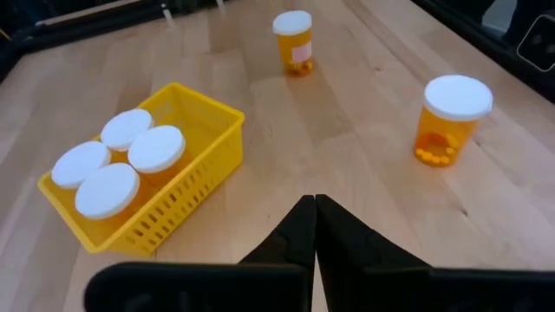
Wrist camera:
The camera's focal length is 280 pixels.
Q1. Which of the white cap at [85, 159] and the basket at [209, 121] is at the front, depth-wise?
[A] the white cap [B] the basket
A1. A

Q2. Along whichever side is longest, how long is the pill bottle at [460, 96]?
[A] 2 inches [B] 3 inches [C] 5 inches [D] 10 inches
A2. B

